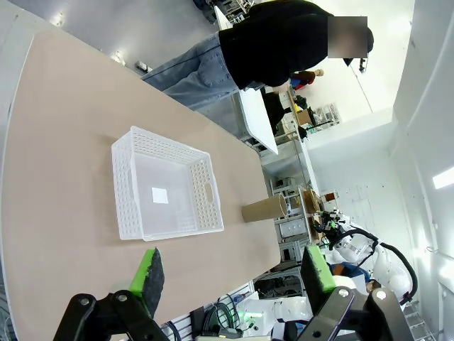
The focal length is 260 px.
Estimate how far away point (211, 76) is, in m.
1.216
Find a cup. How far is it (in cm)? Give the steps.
Position in the image: (264, 209)
Edges: (242, 215), (286, 204)
Apparent size = √((286 − 242)² + (215 − 204)²) = 45 px
True size ≈ 17.1 cm
Depth = focal length × true size / apparent size = 260 × 17.1 / 45 = 98.8 cm
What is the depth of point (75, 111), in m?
0.423
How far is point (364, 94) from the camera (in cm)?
406.9
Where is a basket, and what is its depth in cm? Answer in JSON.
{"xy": [167, 185], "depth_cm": 61.7}
